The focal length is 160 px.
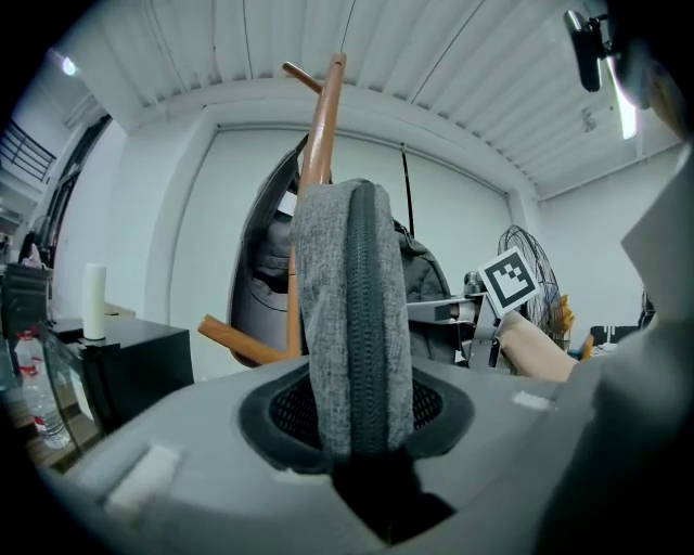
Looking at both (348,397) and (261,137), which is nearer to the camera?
(348,397)

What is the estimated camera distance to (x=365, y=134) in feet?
4.05

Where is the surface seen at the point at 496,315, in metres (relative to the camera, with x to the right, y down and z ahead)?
(0.189, 0.052, 0.164)

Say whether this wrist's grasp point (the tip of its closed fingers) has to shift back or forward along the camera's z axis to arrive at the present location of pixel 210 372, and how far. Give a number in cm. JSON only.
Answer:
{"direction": "forward", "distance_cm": 66.4}

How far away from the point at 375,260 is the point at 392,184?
4.703 ft

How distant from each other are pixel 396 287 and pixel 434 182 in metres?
1.77

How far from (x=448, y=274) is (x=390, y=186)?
2.857 feet

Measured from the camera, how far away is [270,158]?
3.402ft

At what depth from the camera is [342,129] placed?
3.879ft

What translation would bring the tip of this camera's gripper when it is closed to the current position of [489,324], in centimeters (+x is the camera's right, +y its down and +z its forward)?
(17.3, 1.0, 5.8)

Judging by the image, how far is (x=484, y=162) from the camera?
1367 mm

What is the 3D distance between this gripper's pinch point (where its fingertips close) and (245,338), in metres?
0.10

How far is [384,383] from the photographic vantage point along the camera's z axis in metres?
0.06

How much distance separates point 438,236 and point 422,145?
0.98 meters

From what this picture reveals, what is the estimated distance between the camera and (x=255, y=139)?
1025 millimetres

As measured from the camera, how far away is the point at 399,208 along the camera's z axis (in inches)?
48.06

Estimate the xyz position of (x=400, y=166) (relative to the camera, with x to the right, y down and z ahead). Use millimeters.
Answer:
(476, -1003, 1299)

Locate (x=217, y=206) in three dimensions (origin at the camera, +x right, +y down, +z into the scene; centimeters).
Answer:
(-91.2, -48.1, 90.7)

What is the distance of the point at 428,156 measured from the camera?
1.38 metres

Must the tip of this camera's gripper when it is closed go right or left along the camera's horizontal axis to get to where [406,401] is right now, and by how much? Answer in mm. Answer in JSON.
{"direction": "right", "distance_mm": 18}

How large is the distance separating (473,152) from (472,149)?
0.159 feet

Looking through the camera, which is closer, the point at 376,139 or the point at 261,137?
the point at 261,137

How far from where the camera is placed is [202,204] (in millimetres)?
880

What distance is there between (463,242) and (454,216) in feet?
0.86

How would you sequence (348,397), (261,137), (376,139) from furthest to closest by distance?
(376,139) > (261,137) > (348,397)

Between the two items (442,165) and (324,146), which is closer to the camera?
(324,146)

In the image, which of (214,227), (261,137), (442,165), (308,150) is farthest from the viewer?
(442,165)
